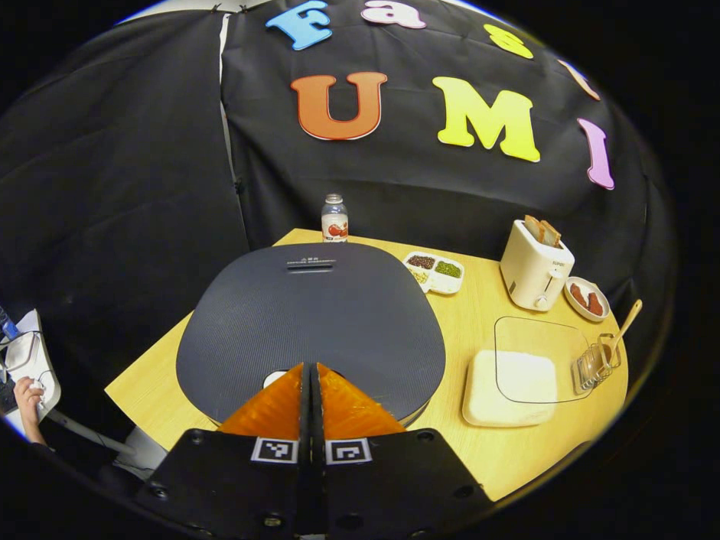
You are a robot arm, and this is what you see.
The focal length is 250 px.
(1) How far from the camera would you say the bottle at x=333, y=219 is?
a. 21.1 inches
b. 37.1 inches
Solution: a. 21.1 inches
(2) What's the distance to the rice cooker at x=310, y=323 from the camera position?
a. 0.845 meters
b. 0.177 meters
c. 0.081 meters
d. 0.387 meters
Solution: b. 0.177 meters
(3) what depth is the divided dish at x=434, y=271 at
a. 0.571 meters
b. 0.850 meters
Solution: a. 0.571 meters
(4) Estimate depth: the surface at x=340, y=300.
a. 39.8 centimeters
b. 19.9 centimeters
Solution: b. 19.9 centimeters
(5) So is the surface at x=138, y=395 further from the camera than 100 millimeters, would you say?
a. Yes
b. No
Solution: a. Yes
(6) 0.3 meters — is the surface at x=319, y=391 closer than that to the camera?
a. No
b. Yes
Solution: b. Yes
